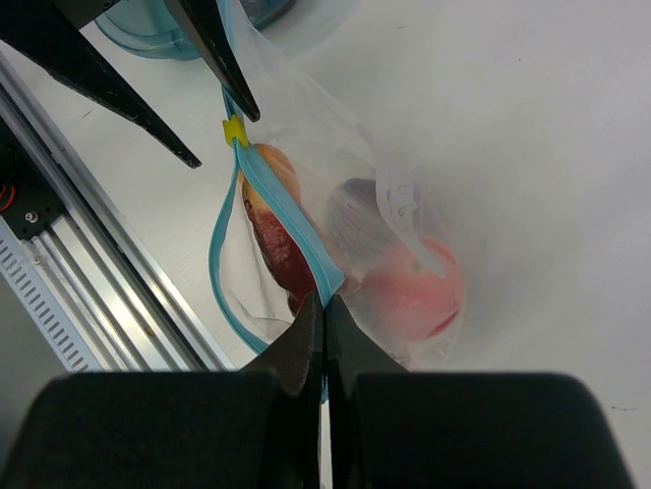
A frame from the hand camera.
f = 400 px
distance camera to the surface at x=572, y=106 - 42 centimeters
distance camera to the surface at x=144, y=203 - 48 centimeters
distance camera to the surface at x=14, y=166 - 49 centimeters
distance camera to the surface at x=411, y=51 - 45 centimeters
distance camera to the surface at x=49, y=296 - 49 centimeters
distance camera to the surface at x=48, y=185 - 49 centimeters
